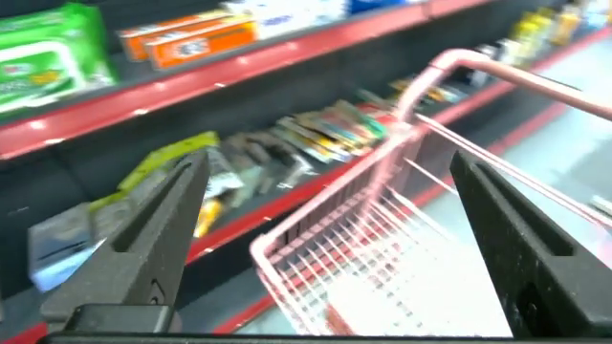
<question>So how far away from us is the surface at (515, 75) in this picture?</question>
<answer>56.0 centimeters</answer>
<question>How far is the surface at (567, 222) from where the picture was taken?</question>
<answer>134.6 centimeters</answer>
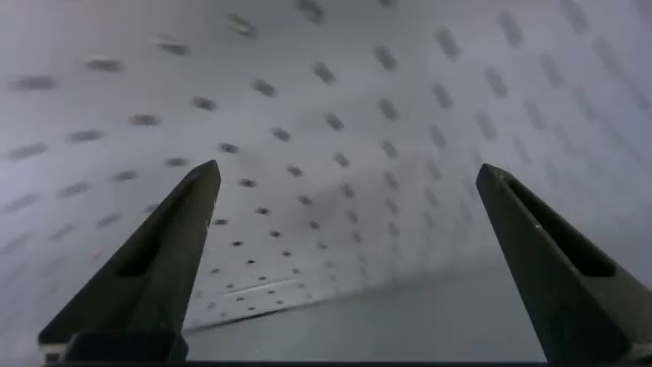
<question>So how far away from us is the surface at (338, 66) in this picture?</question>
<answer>15.1 centimeters</answer>
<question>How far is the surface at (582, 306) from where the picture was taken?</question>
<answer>7.4 centimeters</answer>
